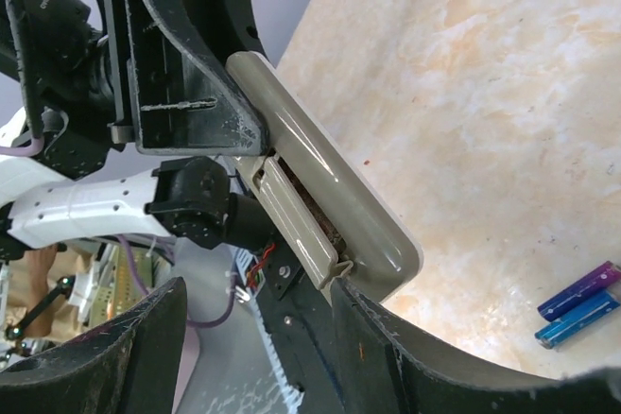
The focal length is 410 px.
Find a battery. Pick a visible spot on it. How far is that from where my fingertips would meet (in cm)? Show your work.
Where the fingertips would meet: at (259, 286), depth ≈ 14.9 cm
Battery: at (599, 304), depth ≈ 20.3 cm
Ahead = object depth - fingertip depth = 20.3 - 14.9 = 5.4 cm
Right of the fingertips ≈ 16.9 cm
Down from the fingertips ≈ 1.7 cm
Total distance = √(ahead² + right² + down²) = √(5.4² + 16.9² + 1.7²) = 17.8 cm
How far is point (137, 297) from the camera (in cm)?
85.6
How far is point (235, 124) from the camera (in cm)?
17.8
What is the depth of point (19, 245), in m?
0.494
